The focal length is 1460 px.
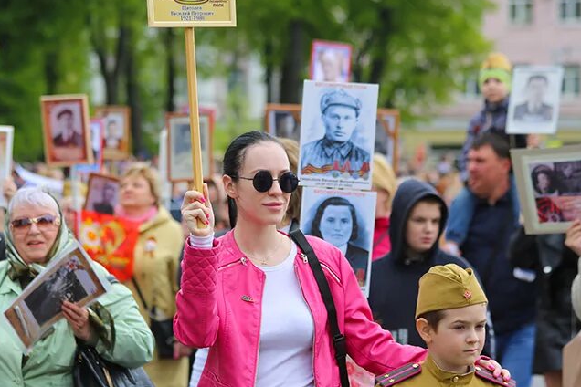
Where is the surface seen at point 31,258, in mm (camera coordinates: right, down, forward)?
(-987, 249, 5529)

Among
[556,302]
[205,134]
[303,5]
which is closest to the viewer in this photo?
[556,302]

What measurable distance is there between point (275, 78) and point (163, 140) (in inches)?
1319

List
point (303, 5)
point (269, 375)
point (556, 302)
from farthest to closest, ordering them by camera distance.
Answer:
point (303, 5), point (556, 302), point (269, 375)

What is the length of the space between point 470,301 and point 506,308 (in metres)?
3.47

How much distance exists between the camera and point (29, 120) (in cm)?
3437

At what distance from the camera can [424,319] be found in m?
4.94

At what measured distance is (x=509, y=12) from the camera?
60347 mm

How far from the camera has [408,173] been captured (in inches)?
1036

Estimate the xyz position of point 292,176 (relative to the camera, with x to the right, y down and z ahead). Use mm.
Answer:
(7, -55, 4791)

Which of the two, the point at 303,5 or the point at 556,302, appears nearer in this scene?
the point at 556,302

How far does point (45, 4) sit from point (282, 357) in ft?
78.4

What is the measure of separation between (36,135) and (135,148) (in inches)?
160

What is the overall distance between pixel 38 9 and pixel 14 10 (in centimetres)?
56

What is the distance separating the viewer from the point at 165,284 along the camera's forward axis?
940 centimetres

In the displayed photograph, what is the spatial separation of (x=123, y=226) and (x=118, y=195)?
0.87 m

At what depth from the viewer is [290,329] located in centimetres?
480

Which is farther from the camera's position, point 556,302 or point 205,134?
point 205,134

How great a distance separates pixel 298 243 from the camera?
5.01m

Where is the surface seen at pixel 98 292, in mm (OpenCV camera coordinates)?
(-674, 348, 5093)

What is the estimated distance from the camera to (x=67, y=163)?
11255 millimetres

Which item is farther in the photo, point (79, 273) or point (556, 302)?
point (556, 302)

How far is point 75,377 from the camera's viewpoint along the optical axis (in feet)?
17.6
